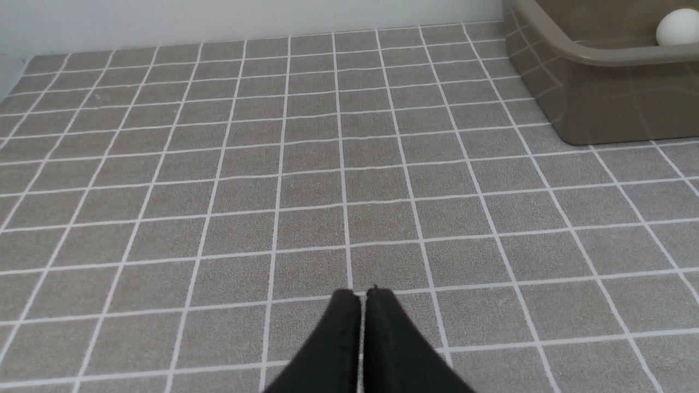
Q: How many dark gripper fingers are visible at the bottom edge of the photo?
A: Two fingers
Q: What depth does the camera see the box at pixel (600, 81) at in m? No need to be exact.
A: ~0.33 m
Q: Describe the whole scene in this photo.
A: A grey surface marked with a grid of pale lines fills most of the view, with a plain light wall behind it. A brownish open container sits in the upper right, with a rounded whitish item partly visible inside. Dark pointed gripper fingers reach in from the bottom, and the gridded surface in front of them is empty.
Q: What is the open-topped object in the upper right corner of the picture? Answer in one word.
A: Bin
